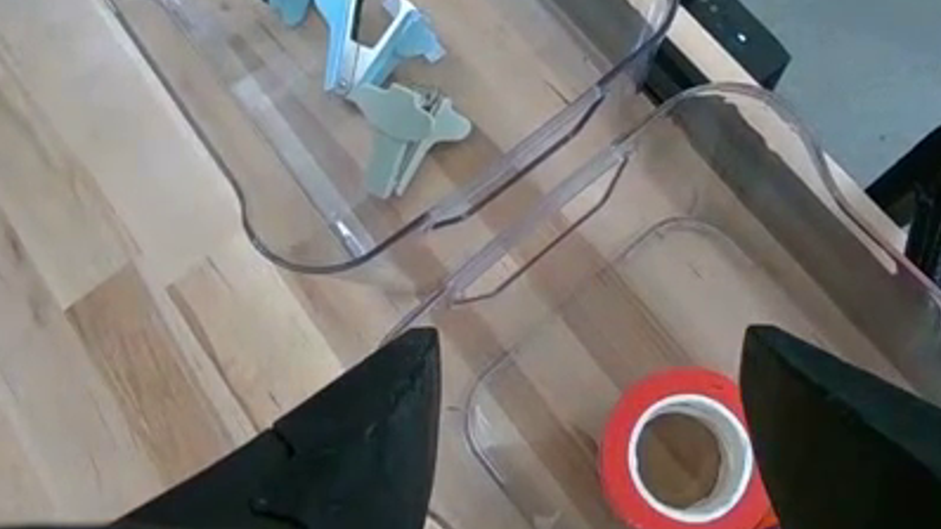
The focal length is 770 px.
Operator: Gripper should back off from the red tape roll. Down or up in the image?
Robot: up
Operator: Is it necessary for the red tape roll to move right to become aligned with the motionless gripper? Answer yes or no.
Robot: no
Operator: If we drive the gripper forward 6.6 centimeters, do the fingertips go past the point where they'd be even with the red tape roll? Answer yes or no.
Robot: no
